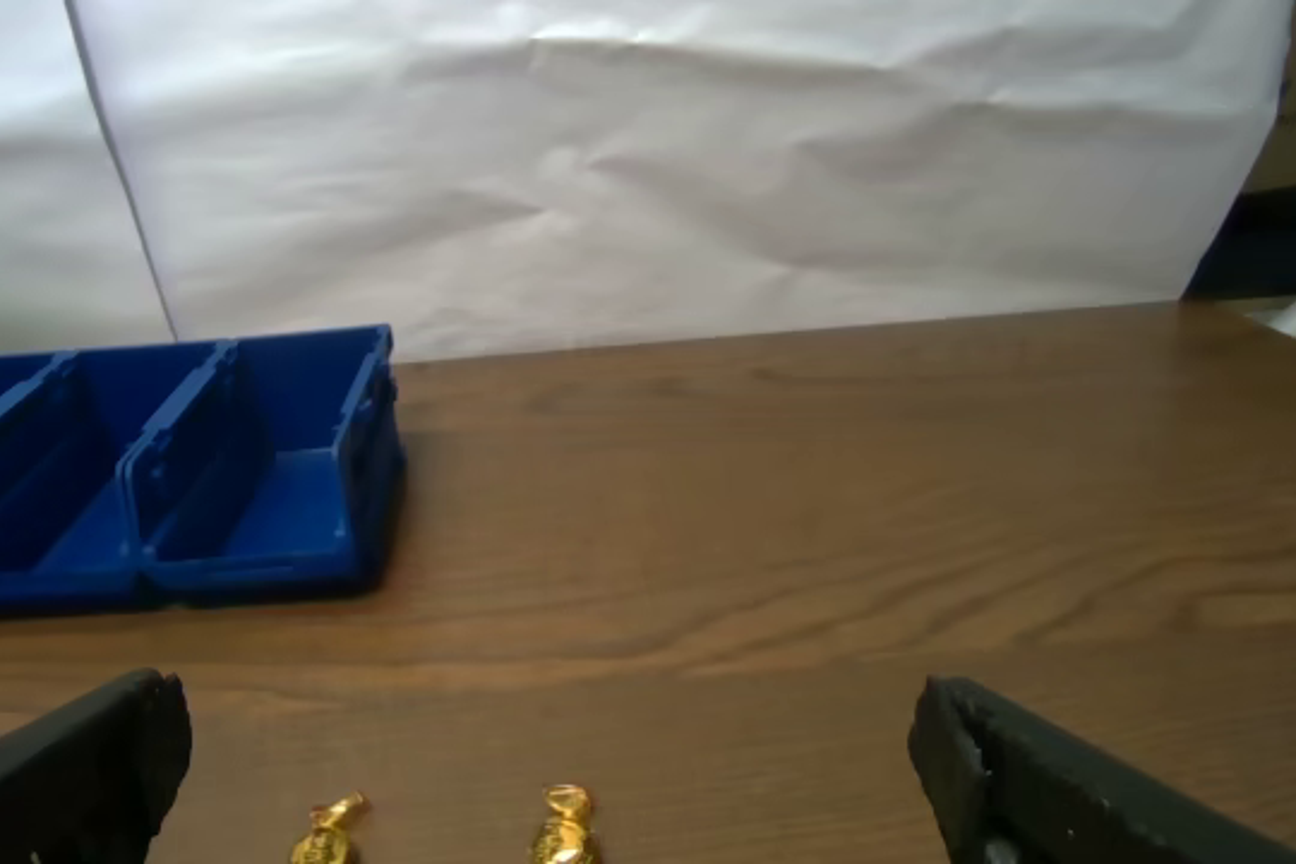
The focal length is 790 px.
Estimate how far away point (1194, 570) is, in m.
0.360
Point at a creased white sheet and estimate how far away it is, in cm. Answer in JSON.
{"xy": [517, 176], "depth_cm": 54.0}
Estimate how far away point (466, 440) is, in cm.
51.0
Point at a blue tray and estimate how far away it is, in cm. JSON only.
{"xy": [73, 478], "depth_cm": 45.2}
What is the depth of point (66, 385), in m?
0.450
